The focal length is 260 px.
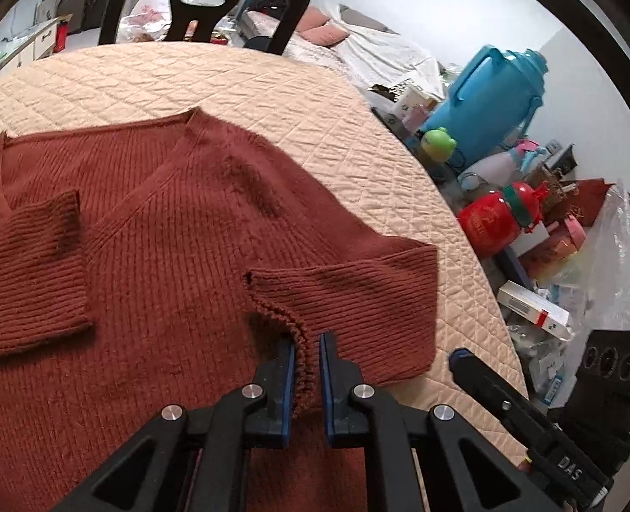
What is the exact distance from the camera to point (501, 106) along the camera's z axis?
36.2 centimetres

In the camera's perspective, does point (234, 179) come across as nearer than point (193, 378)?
No

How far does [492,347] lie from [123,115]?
439mm

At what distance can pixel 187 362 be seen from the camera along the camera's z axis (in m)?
0.100

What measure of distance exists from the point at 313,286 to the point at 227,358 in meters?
0.059

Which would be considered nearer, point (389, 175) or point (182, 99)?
point (182, 99)

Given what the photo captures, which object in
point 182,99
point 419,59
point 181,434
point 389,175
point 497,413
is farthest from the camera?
point 419,59

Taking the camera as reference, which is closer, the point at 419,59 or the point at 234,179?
the point at 234,179

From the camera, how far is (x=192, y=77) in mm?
216

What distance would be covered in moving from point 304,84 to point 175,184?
0.928 ft

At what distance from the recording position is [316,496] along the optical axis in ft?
0.296

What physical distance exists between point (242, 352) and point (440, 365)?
163 mm

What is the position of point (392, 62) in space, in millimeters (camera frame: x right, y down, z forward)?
(589, -1460, 1514)

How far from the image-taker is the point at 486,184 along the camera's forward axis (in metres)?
0.387

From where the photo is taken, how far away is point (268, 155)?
187 mm

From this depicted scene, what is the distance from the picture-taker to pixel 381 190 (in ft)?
0.859

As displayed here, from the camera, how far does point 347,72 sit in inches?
63.97

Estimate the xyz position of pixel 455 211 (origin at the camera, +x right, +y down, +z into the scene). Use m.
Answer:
(0.224, -0.073, 0.373)

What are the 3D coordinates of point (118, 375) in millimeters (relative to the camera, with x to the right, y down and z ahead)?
(-84, 50, 81)

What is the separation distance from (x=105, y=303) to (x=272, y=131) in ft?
0.656

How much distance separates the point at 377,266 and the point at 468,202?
0.373 meters

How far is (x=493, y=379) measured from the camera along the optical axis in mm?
102

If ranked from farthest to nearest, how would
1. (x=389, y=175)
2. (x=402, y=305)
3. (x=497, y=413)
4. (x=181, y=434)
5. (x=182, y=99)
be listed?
(x=389, y=175)
(x=182, y=99)
(x=402, y=305)
(x=497, y=413)
(x=181, y=434)
